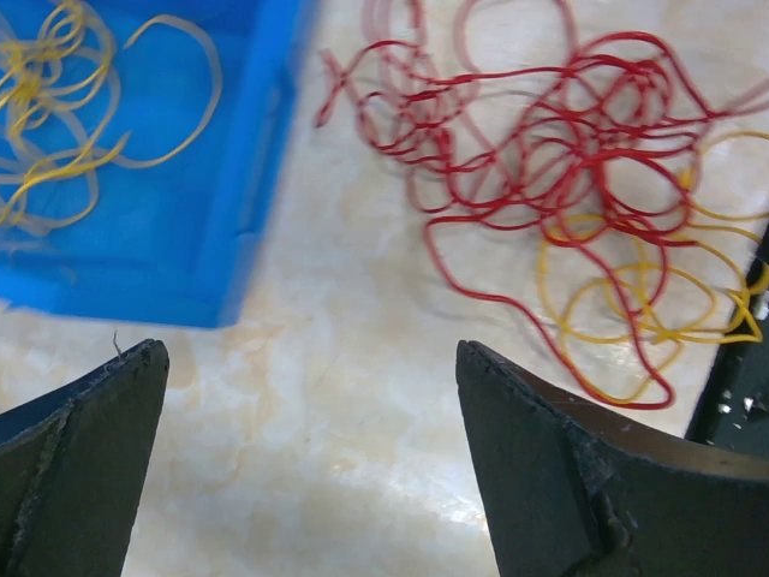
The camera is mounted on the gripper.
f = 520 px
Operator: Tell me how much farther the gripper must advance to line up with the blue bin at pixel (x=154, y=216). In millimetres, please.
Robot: 122
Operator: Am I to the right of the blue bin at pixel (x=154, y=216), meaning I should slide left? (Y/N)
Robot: Y
